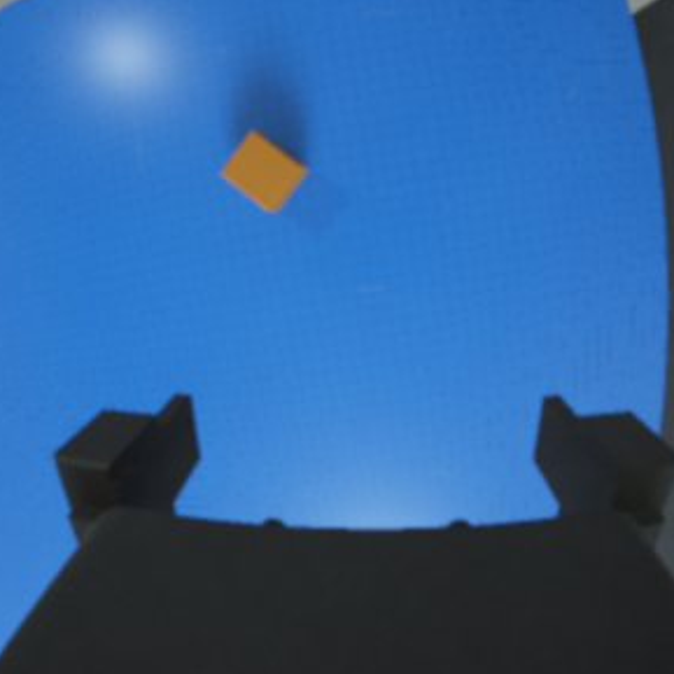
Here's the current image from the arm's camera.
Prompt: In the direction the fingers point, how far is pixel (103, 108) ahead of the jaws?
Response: 7.2in

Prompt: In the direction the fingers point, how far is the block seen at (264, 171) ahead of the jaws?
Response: 5.9in

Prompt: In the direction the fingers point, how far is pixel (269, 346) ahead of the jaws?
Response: 7.0in

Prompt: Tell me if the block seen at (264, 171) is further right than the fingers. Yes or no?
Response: no

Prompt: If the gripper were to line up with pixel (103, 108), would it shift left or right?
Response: left

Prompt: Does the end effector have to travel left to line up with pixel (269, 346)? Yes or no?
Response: yes

